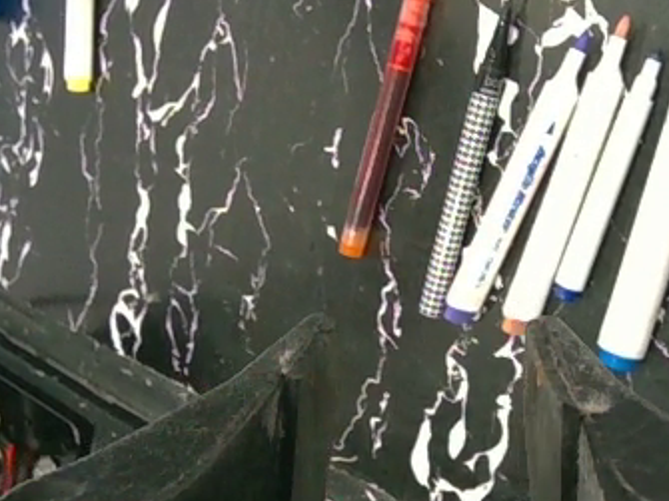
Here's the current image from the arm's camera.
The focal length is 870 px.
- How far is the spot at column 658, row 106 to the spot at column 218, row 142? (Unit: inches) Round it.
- 8 in
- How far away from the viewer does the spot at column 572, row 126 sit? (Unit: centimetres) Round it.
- 27 cm
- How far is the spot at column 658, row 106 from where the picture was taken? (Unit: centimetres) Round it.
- 26 cm
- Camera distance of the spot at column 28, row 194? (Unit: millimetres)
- 530 mm
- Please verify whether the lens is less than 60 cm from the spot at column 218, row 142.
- yes
